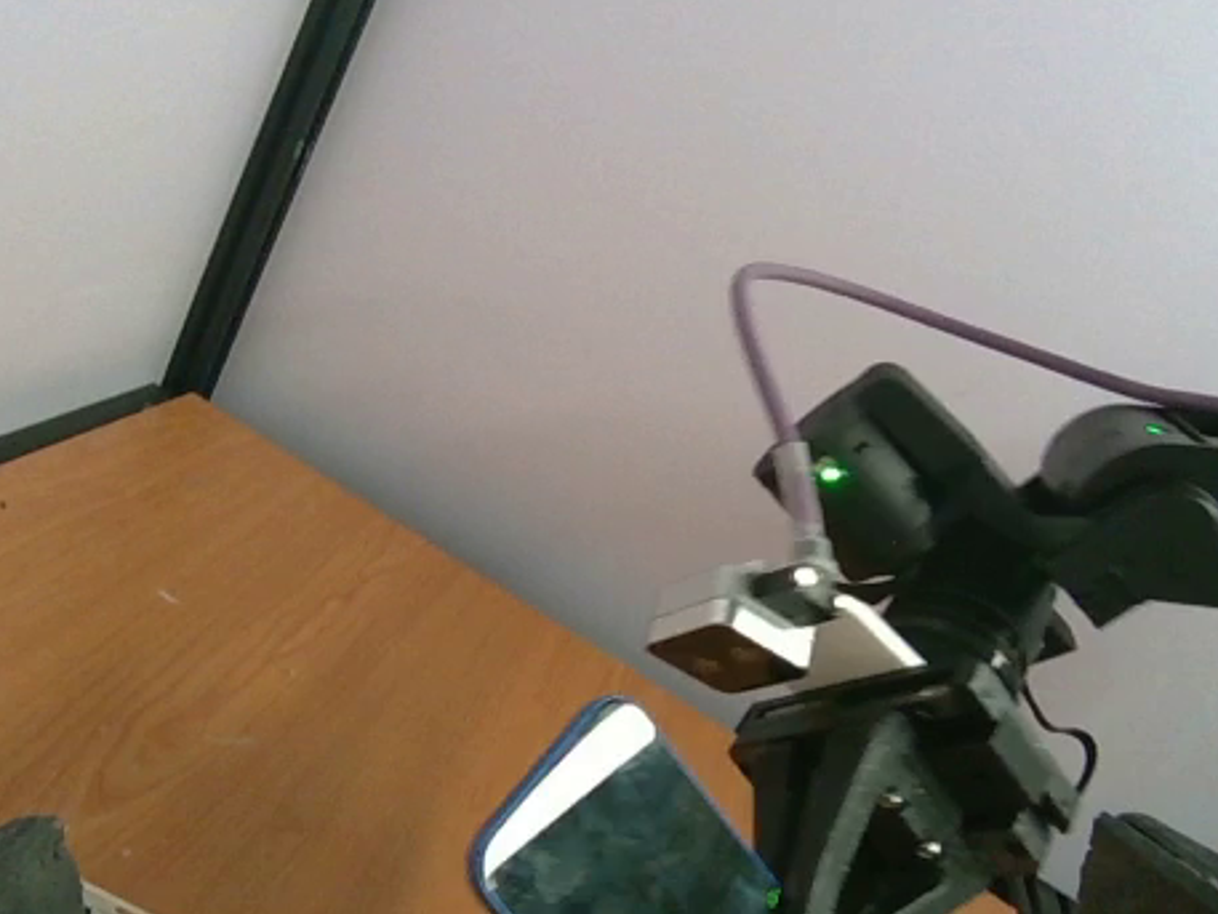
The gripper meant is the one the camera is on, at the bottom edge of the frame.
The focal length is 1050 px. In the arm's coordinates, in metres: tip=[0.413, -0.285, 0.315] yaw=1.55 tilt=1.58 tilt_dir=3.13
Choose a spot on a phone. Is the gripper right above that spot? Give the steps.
Phone: at (609, 864)
Where the gripper would land: below the picture
Gap right in the picture ≈ 0.062 m
Gap up in the picture ≈ 0.134 m
Picture right, in the arm's axes = (cos(yaw), sin(yaw)) = (cos(1.55), sin(1.55)) = (0.021, 1.000)
Picture up, in the arm's axes = (-sin(yaw), cos(yaw)) = (-1.000, 0.021)
Move = gap right × picture right + gap up × picture up = 0.062 × (0.021, 1.000) + 0.134 × (-1.000, 0.021) = (-0.133, 0.065) m
Goal = tip + move = (0.413, -0.285) + (-0.133, 0.065) = (0.280, -0.220) m
Distance to move = √((-0.133)² + 0.065²) = 0.148 m
Lined up (within 0.02 m)? 0.148 ≥ 0.02, so no
